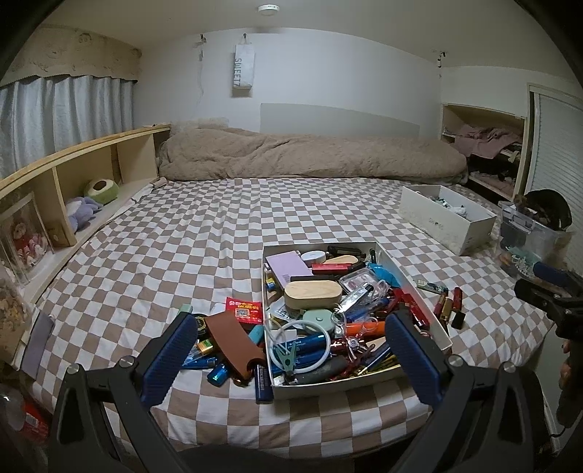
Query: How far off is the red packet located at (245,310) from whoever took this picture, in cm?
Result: 36.1 centimeters
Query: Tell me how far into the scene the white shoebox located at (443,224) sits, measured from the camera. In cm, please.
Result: 57.2 centimeters
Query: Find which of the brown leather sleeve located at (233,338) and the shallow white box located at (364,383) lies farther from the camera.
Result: the brown leather sleeve
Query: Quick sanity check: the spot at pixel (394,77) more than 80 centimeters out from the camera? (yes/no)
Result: yes
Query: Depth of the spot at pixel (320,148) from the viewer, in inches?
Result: 44.2 inches
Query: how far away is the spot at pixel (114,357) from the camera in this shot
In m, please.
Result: 0.237 meters
